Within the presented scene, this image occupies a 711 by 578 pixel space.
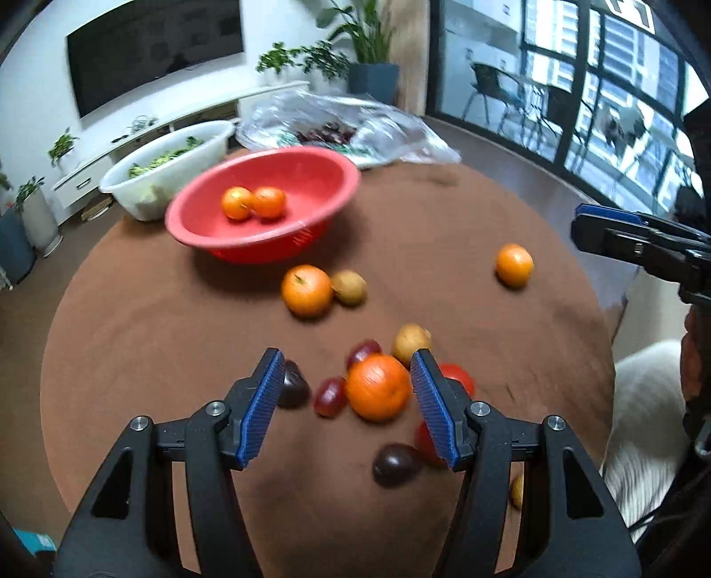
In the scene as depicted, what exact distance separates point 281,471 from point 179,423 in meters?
0.097

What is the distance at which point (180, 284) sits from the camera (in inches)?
9.51

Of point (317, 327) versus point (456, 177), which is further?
point (456, 177)

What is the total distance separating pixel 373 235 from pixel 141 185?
11.75 inches

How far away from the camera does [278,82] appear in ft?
5.096

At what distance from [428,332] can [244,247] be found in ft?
0.520

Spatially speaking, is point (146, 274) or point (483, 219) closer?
point (146, 274)

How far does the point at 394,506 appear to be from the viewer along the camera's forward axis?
119 mm

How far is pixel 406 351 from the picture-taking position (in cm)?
17.1

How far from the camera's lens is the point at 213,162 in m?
0.329

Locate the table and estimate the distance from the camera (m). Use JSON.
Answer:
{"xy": [133, 320], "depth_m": 0.211}

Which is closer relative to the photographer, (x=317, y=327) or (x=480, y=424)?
(x=480, y=424)

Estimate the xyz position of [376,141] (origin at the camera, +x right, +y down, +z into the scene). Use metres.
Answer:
(0.043, -0.210, 0.363)

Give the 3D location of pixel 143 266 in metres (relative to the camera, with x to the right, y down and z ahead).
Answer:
(-0.247, -0.021, 0.264)

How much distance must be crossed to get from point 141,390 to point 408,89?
8.981ft

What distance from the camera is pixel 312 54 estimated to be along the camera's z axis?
60.03 inches

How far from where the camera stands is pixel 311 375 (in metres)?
0.181

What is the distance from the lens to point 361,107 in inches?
14.93
